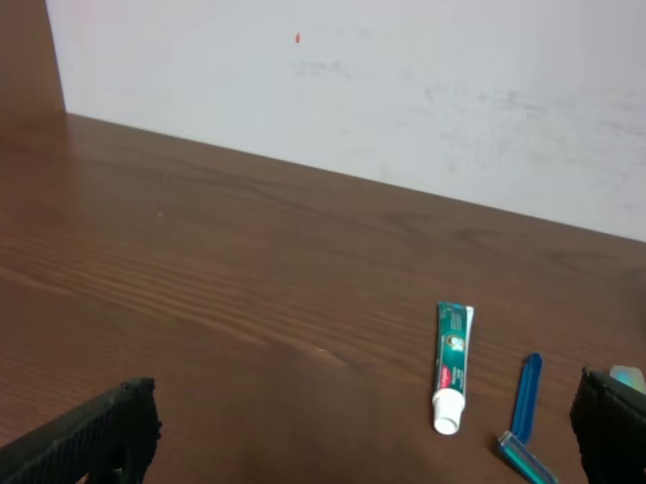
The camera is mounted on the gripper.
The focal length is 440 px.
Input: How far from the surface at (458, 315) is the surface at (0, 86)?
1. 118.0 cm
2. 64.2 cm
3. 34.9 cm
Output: 2
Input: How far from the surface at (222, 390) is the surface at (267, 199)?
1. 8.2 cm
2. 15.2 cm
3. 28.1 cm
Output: 3
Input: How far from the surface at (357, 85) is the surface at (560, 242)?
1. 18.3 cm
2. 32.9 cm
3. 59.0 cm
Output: 2
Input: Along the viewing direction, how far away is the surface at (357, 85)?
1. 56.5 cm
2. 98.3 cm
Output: 1
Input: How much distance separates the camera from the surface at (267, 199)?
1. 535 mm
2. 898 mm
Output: 1
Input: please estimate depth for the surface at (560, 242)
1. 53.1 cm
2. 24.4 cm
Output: 1
